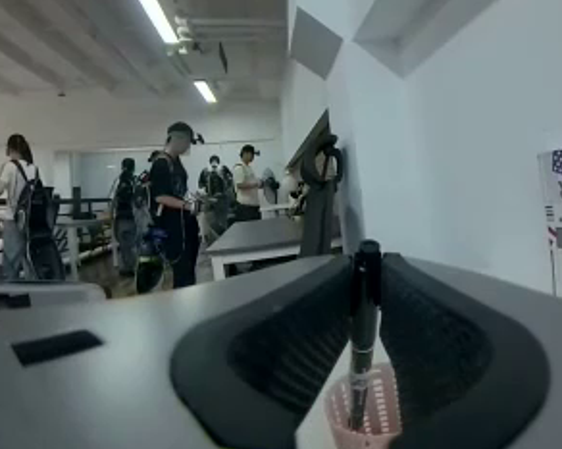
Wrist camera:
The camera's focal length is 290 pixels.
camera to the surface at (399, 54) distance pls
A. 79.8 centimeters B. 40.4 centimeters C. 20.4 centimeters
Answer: A. 79.8 centimeters
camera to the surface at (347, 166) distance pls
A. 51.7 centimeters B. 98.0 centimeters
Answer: B. 98.0 centimeters
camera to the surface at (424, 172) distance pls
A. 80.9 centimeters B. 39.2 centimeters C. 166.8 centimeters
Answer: A. 80.9 centimeters
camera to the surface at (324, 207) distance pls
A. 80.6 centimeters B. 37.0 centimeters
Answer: A. 80.6 centimeters
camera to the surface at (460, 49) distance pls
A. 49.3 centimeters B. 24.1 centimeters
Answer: A. 49.3 centimeters
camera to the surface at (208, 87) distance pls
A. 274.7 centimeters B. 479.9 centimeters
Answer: B. 479.9 centimeters
